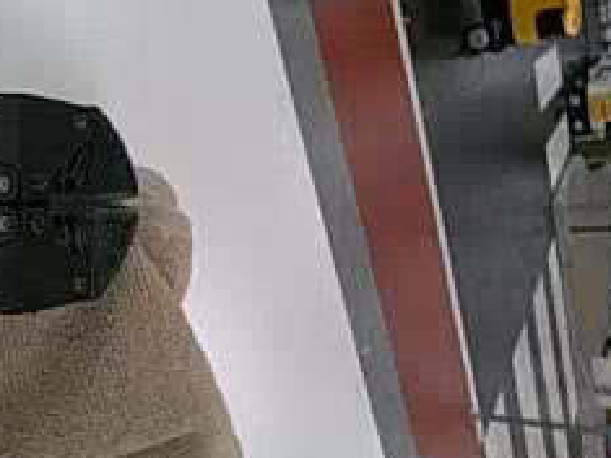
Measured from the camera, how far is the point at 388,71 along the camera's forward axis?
2720 millimetres

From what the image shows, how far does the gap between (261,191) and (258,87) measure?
3.77 inches

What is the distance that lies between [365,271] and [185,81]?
2.01 metres

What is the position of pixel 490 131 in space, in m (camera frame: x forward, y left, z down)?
(4.278, -1.430, -0.757)

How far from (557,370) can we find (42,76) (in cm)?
616.5

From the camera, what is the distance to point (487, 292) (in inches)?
152.23

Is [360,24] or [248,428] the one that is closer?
[248,428]

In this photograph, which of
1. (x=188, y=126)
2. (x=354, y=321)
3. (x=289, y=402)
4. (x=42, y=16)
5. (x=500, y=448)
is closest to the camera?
(x=42, y=16)

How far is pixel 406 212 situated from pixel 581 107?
21.189 feet

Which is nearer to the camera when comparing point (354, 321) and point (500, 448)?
point (354, 321)

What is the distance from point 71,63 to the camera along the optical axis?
1.155 ft

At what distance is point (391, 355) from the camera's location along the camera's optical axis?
8.374ft

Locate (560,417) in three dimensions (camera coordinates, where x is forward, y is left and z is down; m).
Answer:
(5.618, -2.557, 1.889)

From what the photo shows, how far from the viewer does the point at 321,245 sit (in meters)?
0.58

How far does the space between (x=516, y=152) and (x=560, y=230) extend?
1.83 meters

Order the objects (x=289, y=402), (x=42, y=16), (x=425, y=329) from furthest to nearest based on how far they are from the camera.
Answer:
(x=425, y=329), (x=289, y=402), (x=42, y=16)

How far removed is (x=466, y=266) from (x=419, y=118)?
106.2 cm

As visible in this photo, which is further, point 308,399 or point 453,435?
point 453,435

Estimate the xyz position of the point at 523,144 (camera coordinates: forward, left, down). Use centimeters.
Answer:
(524.6, -207.8, -80.5)

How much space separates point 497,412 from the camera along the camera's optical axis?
389.7cm

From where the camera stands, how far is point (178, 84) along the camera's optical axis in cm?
42.7

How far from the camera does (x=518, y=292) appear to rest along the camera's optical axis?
15.157 feet

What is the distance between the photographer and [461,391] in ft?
10.79
